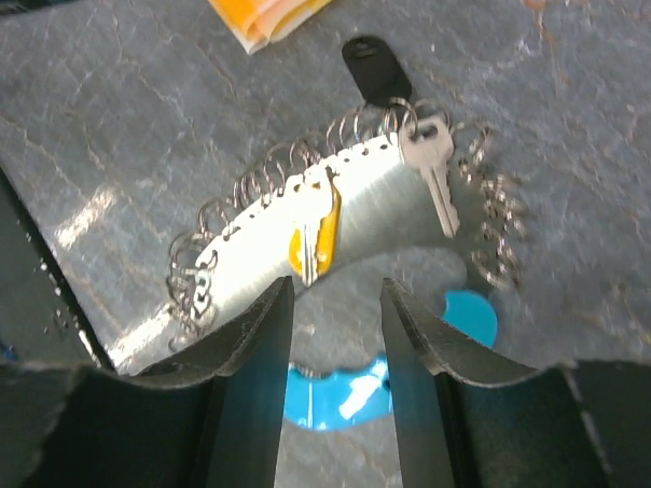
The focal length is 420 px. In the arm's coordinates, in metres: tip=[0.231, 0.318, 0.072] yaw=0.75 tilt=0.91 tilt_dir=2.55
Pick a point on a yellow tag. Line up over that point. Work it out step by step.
Yellow tag: pixel (327, 242)
Going straight down, the gripper lands at: (372, 274)
Gap right in the image ~ -0.022 m
Gap up in the image ~ 0.015 m
Image right, in the arm's axes = (cos(yaw), sin(yaw)) = (cos(0.75), sin(0.75)) = (0.732, 0.682)
Image up, in the arm's axes = (-sin(yaw), cos(yaw)) = (-0.682, 0.732)
Move = gap right * image right + gap up * image up = -0.022 * (0.732, 0.682) + 0.015 * (-0.682, 0.732) = (-0.026, -0.004) m
New position = tip + move = (0.231, 0.318) + (-0.026, -0.004) = (0.205, 0.314) m
Distance to move = sqrt((-0.026)**2 + (-0.004)**2) = 0.026 m
Lined up to begin with (within 0.02 m)? 0.026 >= 0.02, so no
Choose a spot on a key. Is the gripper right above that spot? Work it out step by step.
Key: pixel (427, 151)
Going straight down, the gripper lands at: (372, 274)
Gap right in the image ~ 0.028 m
Gap up in the image ~ 0.058 m
Image right, in the arm's axes = (cos(yaw), sin(yaw)) = (cos(0.75), sin(0.75)) = (0.732, 0.682)
Image up, in the arm's axes = (-sin(yaw), cos(yaw)) = (-0.682, 0.732)
Move = gap right * image right + gap up * image up = 0.028 * (0.732, 0.682) + 0.058 * (-0.682, 0.732) = (-0.019, 0.062) m
New position = tip + move = (0.231, 0.318) + (-0.019, 0.062) = (0.212, 0.380) m
Distance to move = sqrt((-0.019)**2 + 0.062**2) = 0.065 m
Lined up (within 0.02 m)? 0.065 >= 0.02, so no
